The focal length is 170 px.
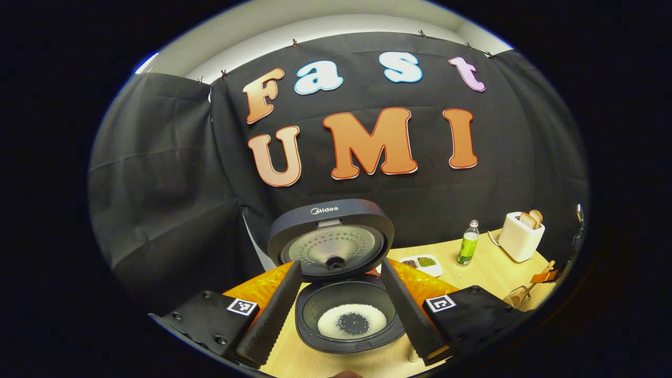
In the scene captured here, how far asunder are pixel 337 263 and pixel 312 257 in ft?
0.180

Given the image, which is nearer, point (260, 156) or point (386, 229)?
point (386, 229)

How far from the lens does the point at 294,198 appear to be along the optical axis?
821 mm

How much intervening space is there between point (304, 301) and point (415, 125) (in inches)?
29.17

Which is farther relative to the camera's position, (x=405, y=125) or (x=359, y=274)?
(x=405, y=125)

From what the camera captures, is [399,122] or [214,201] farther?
[214,201]

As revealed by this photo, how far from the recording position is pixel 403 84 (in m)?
0.526

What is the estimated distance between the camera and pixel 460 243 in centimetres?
58.1

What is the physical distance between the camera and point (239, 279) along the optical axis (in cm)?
76.5

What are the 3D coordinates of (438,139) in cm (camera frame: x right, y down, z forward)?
(40.6, -22.8, 55.0)

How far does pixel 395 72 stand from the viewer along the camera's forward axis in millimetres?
518

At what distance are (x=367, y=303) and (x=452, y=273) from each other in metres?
0.342

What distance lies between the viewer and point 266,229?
101.7 cm

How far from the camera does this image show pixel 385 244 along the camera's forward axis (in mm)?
295

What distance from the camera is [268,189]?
90.0 cm

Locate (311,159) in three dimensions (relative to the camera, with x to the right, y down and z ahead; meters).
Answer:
(-0.111, -0.160, 0.740)

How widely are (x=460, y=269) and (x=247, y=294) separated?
26.24 inches
